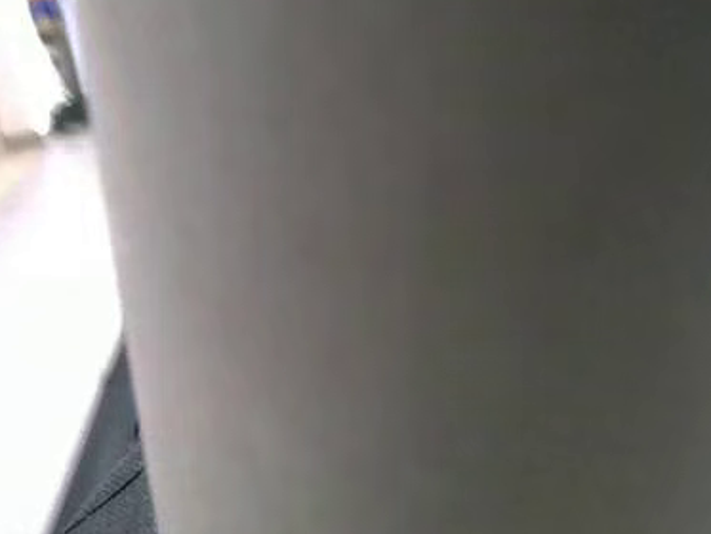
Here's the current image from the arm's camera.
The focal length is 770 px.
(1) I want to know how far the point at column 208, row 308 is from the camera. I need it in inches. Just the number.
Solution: 1.9
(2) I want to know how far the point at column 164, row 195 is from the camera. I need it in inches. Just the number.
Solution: 1.8
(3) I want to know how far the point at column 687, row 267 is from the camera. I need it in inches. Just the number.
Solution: 1.7
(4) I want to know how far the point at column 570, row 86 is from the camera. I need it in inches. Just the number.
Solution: 1.5
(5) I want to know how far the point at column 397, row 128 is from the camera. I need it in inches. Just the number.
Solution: 1.6
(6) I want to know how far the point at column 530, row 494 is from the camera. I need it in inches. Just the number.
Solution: 1.9
